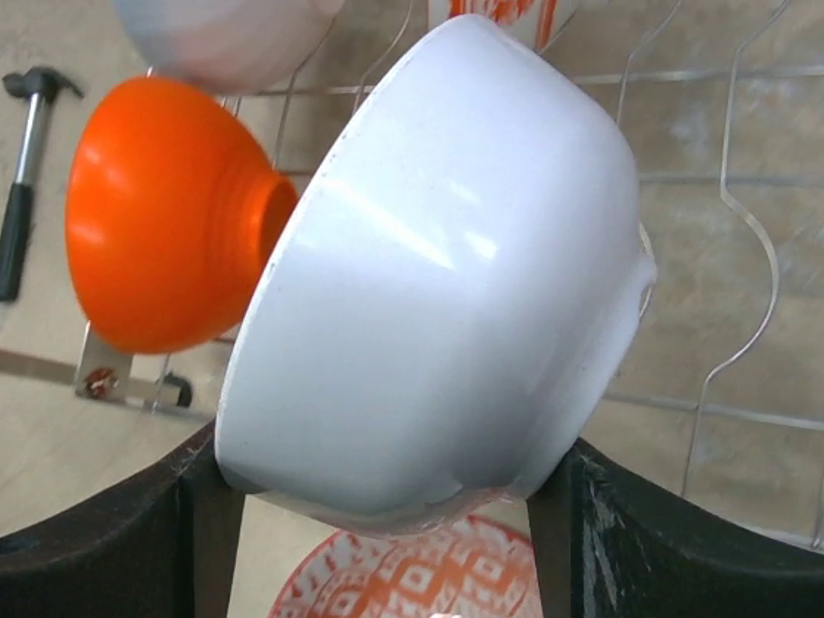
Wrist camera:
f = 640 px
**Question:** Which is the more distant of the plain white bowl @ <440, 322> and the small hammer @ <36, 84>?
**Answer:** The small hammer is further.

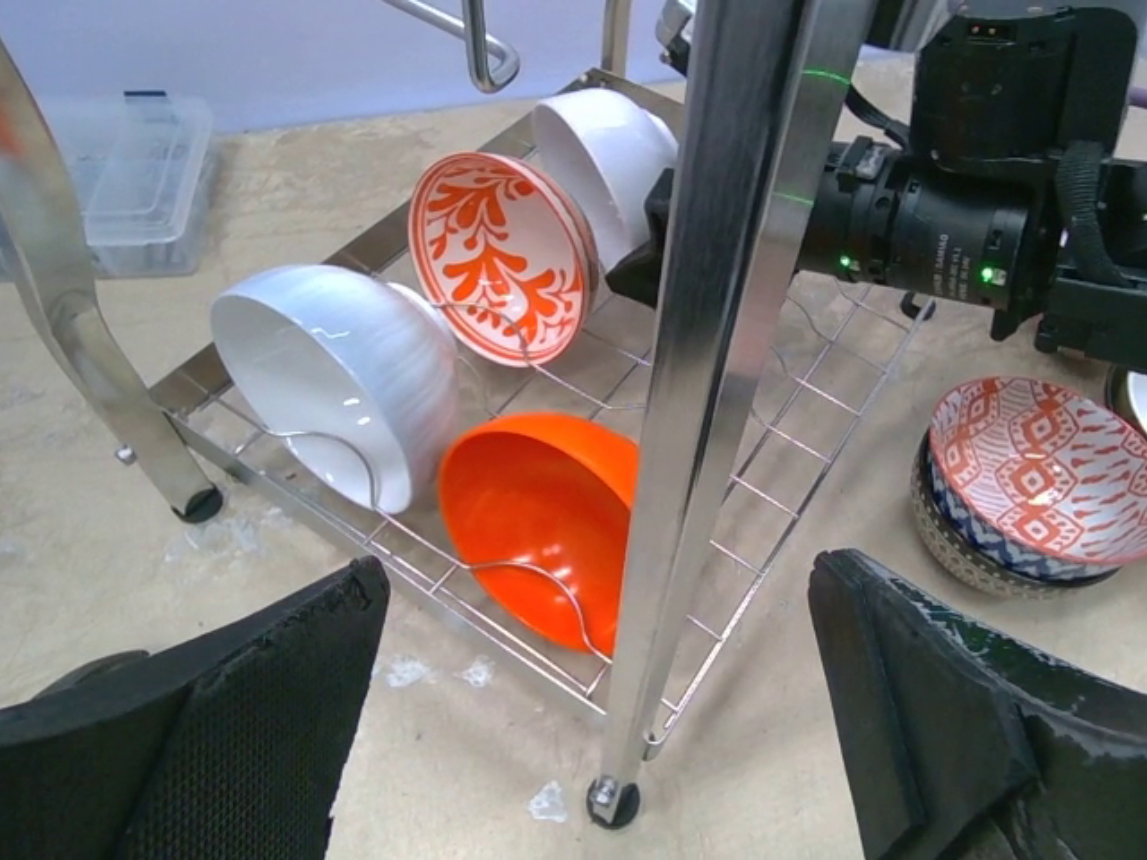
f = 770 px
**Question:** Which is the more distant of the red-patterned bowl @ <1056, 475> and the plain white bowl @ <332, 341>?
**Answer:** The red-patterned bowl is further.

